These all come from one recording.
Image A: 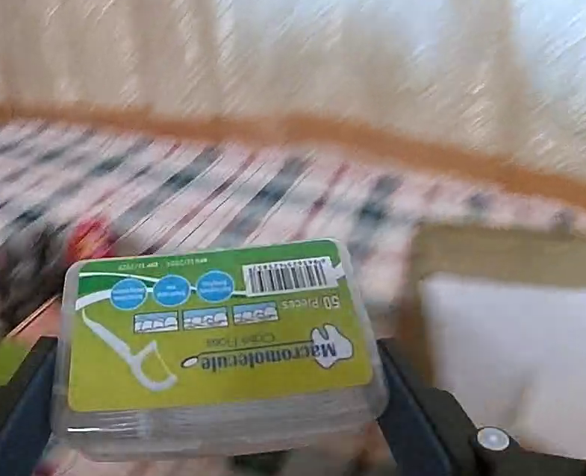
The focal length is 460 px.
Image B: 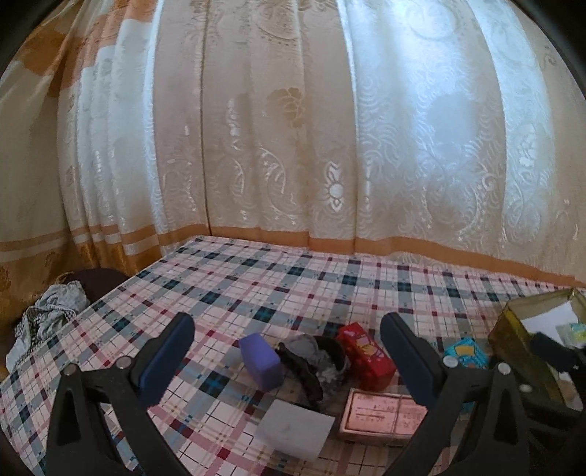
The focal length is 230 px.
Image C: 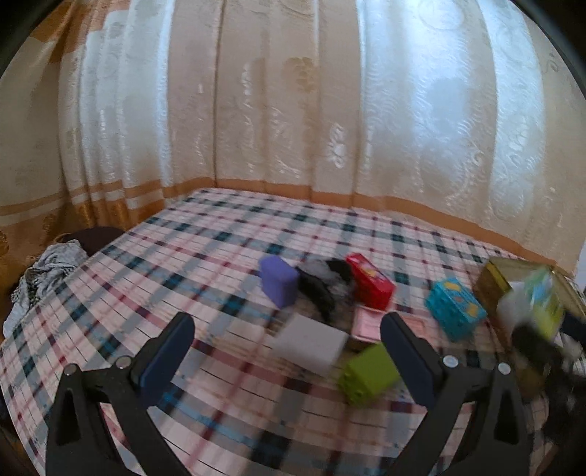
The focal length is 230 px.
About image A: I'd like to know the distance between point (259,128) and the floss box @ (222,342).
Estimated: 36.9cm.
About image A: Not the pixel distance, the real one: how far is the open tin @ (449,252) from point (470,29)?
Straight line: 19.4cm.
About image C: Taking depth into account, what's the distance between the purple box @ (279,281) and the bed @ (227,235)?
It comes to 16.5cm.
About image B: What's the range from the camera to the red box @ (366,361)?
About 15.4cm from the camera.
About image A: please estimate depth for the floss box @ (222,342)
The floss box @ (222,342) sits about 10.2cm away.
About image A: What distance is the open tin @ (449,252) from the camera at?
Somewhere near 26.2cm.
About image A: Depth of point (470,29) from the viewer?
32.7cm.
